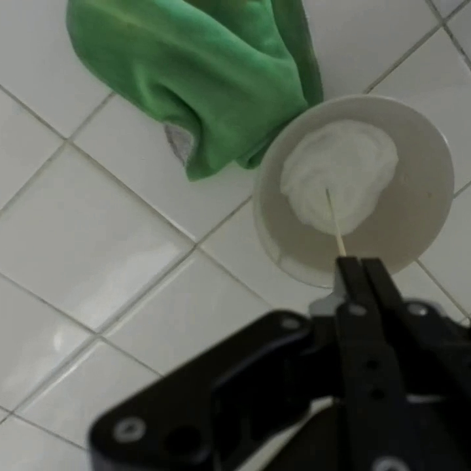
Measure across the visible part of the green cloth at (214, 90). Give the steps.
Physical size ≈ 12.8 cm
Edges: (114, 90), (322, 90)
Size in pixels = 322 - 114 = 208 px
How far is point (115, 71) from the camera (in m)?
0.284
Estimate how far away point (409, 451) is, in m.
0.072
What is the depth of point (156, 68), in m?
0.278
